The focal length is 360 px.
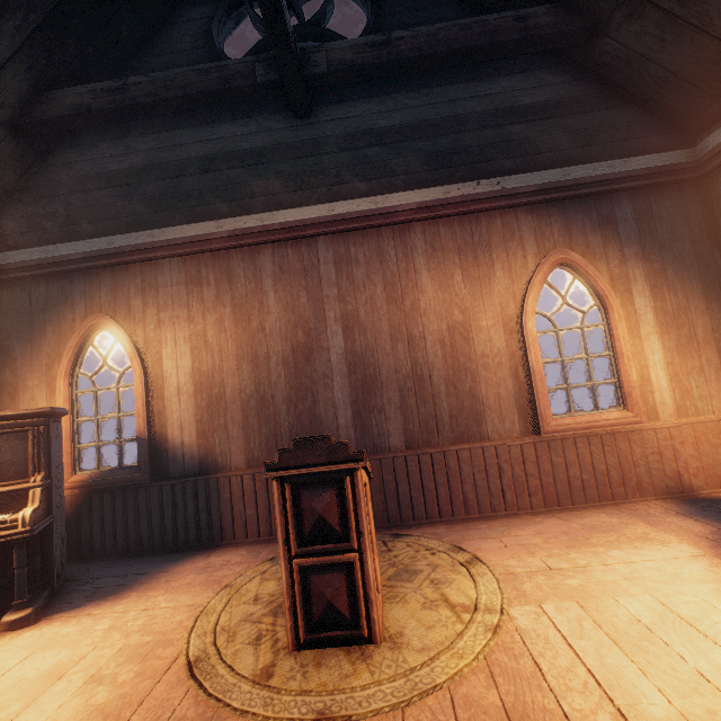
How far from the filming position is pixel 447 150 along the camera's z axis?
482cm

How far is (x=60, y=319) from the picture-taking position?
192 inches

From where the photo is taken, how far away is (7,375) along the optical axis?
4840 mm

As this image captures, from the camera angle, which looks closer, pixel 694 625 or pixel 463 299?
pixel 694 625

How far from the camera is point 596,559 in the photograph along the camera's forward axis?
2994 millimetres

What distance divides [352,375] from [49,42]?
5530 millimetres

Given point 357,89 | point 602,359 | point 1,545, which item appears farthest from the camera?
point 602,359

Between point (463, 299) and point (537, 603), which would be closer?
point (537, 603)

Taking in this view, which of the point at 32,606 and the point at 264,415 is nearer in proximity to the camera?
the point at 32,606

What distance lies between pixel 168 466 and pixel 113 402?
6048 mm

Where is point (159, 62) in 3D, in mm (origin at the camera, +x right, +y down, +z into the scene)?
(-2920, -4327, 5234)

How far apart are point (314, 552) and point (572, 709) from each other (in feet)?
4.91

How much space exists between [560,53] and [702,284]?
11.5ft

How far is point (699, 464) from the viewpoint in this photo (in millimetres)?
4156

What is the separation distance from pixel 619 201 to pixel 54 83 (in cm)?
745

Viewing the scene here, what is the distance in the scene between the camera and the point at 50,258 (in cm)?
488

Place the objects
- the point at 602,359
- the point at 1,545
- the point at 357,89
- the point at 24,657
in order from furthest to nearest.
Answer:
1. the point at 602,359
2. the point at 357,89
3. the point at 1,545
4. the point at 24,657

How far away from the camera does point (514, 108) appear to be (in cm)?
482

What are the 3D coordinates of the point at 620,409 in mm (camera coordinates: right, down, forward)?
(3106, 586, 4312)

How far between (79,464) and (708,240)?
8435 mm

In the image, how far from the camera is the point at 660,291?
4.42 meters

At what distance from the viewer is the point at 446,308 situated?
4562mm

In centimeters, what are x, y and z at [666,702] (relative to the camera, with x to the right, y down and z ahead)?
(141, 157, 166)
